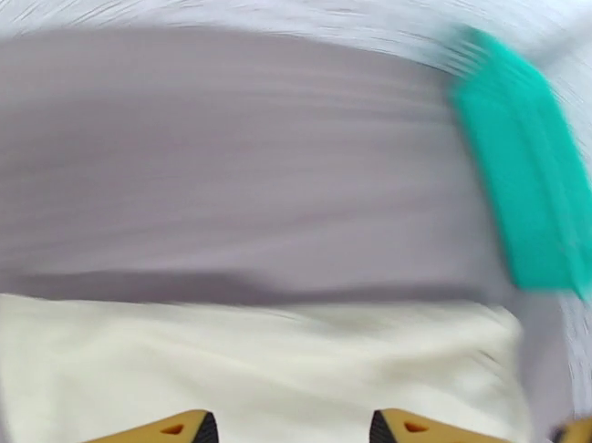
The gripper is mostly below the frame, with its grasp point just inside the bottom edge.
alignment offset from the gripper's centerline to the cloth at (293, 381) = right 0.6 cm and down 10.8 cm
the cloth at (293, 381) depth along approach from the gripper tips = 12.0 cm
